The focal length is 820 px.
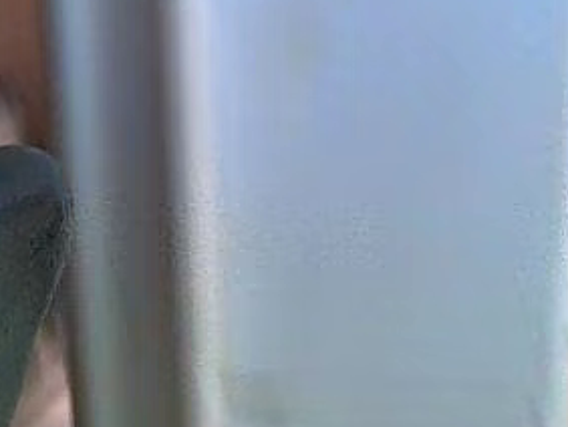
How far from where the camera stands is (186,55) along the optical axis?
11.11 inches

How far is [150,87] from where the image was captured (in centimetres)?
29.3

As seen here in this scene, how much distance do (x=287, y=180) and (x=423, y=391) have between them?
3.99 inches

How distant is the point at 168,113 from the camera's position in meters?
0.292

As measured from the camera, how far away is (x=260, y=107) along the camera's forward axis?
0.289m

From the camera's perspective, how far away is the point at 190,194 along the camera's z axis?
30.0 centimetres

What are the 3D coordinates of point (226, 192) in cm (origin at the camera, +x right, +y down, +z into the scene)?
(-2.1, -0.8, 29.9)

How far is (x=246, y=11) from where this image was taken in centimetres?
27.8

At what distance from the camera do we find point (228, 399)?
0.326 m

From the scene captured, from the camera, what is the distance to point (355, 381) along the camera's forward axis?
329mm

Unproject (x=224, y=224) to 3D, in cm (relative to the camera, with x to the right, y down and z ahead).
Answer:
(-2.2, 0.4, 30.3)

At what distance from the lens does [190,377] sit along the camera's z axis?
0.323 meters

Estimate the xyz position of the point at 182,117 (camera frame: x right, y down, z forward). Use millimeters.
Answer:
(-36, -34, 290)
